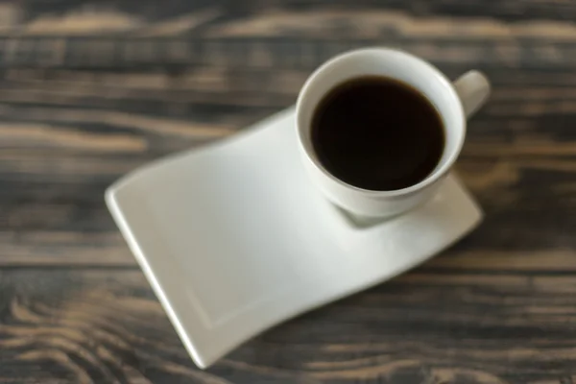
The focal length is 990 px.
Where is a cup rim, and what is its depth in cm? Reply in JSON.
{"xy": [394, 191], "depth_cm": 45.2}
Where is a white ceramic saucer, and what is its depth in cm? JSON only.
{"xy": [264, 235], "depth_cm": 50.8}
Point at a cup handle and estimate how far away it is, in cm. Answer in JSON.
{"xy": [472, 91], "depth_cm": 47.8}
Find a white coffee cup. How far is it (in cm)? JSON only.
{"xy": [411, 75], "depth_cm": 49.0}
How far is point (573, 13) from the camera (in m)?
0.575
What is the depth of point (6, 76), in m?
0.559
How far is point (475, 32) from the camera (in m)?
0.571
